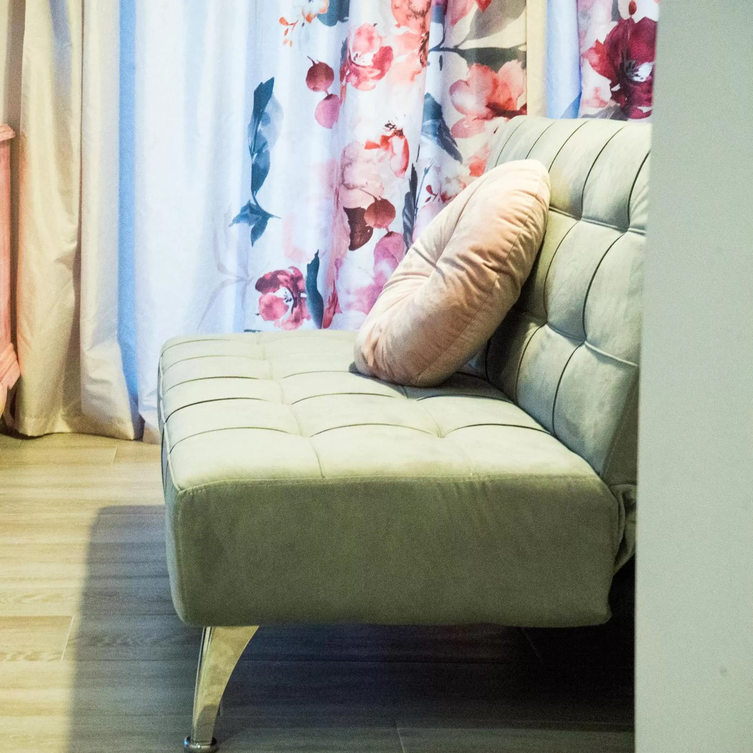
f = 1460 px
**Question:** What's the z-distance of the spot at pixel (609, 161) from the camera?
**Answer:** approx. 2.08 meters

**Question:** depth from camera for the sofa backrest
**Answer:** approx. 2.04 meters

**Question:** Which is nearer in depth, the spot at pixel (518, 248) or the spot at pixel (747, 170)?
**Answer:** the spot at pixel (747, 170)

